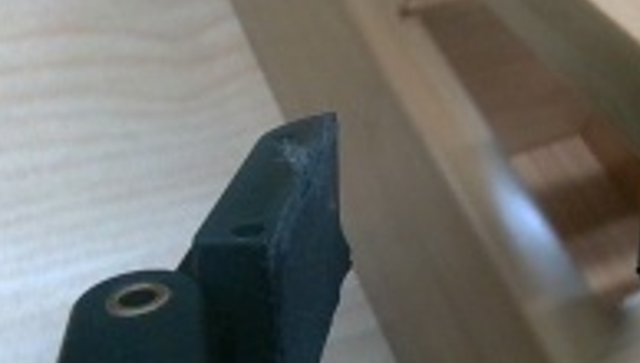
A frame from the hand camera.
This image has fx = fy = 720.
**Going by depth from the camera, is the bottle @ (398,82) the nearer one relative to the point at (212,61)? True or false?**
bottle not visible

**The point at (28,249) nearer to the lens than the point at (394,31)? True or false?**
false

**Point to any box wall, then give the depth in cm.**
(390,202), 15 centimeters

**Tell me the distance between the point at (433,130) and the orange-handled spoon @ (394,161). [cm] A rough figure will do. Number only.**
not visible

